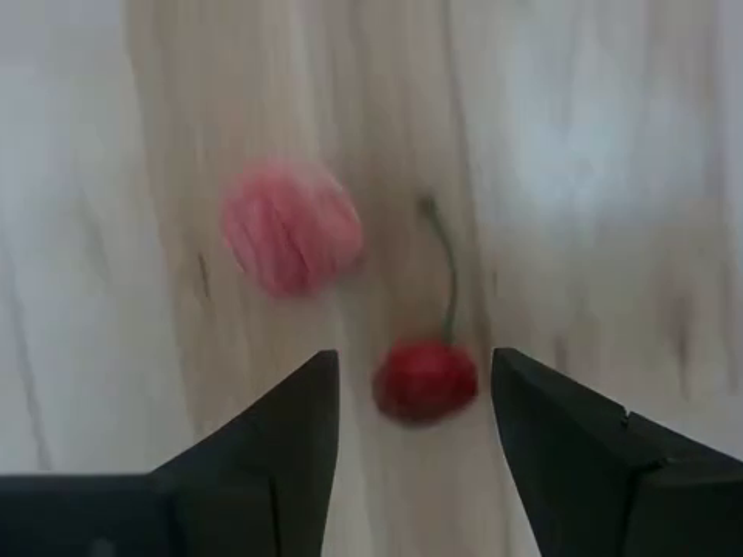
Find the depth of the red stemmed cherry at pixel [424, 379]. Answer in inches.
Answer:
4.4 inches
